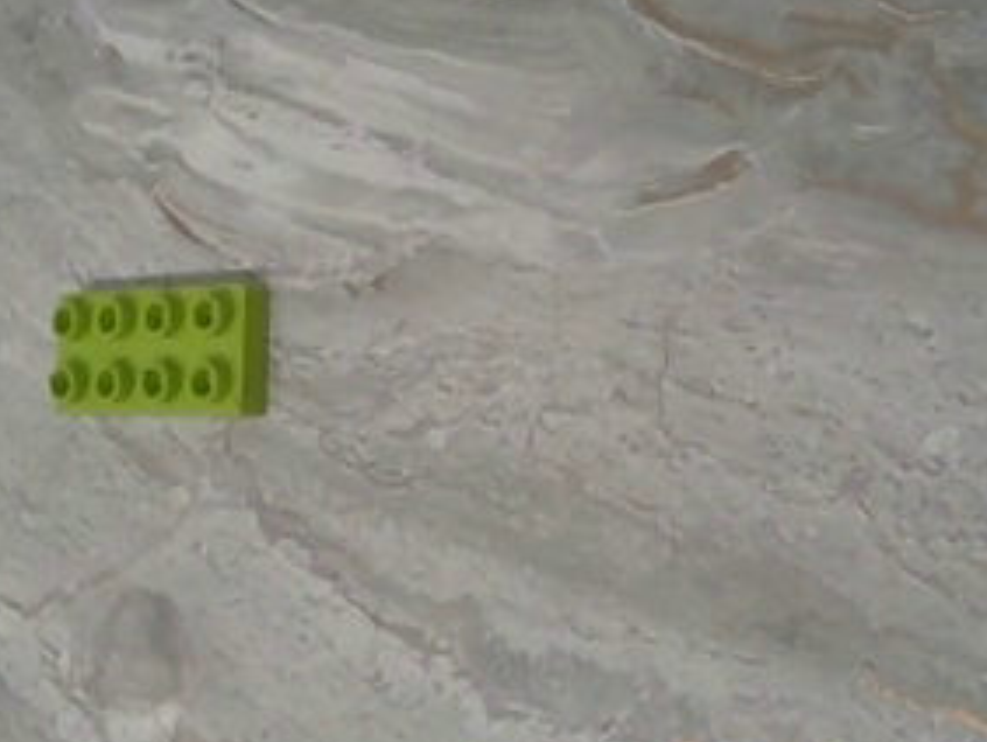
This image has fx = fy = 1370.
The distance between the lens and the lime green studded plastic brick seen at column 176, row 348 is 333 mm.
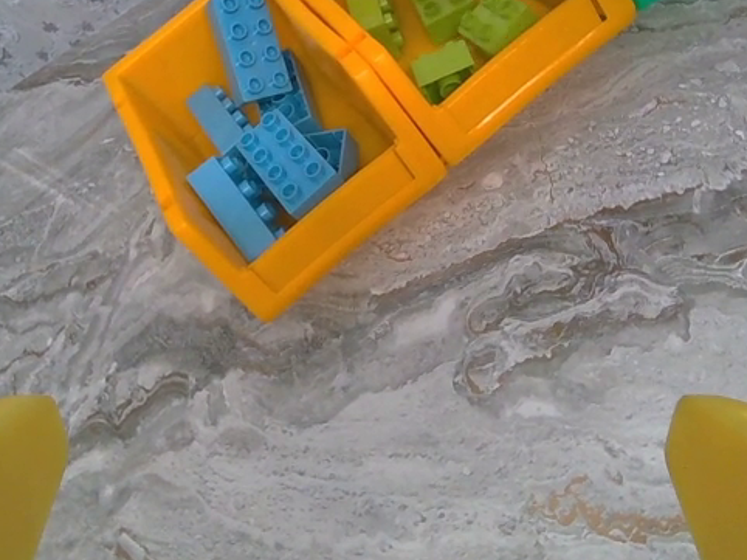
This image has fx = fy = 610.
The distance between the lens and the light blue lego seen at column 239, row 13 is 351 mm.
